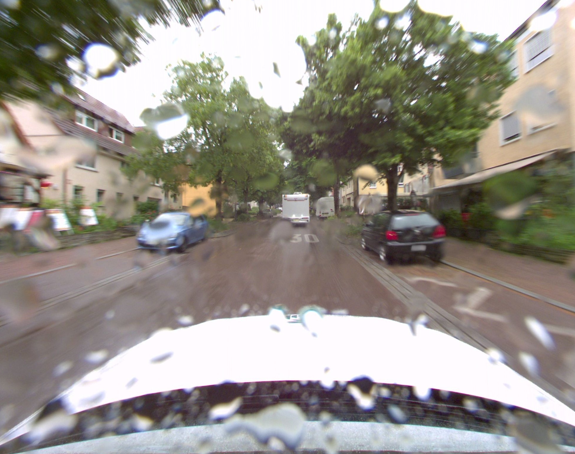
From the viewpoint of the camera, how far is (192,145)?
18.1 meters

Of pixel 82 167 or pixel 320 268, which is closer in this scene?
pixel 320 268

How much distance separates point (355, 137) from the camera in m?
10.8

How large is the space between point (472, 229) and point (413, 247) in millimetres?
5180

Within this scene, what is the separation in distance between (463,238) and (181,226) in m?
11.2

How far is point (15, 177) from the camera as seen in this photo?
42.6 ft

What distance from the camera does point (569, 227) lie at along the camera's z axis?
7443 millimetres

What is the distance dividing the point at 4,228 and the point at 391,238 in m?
13.0

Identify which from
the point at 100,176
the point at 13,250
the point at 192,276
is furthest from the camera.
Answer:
the point at 100,176

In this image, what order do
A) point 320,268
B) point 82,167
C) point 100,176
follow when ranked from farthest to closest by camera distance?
1. point 100,176
2. point 82,167
3. point 320,268

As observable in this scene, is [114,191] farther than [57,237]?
Yes

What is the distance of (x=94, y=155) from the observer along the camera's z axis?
723 inches

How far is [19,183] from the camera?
1318 centimetres

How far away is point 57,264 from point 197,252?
154 inches

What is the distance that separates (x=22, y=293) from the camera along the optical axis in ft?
18.4

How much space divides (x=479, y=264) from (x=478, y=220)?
4409 millimetres

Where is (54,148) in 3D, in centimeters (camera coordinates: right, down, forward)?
(-1275, -428, 1577)

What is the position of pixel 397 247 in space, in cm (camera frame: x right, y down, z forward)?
(286, 50, 746)

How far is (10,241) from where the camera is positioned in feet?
33.0

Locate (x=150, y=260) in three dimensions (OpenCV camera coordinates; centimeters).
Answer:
(-428, 100, 919)

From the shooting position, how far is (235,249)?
10.7 meters

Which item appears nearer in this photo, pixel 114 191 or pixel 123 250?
pixel 123 250

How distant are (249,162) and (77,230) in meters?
13.2
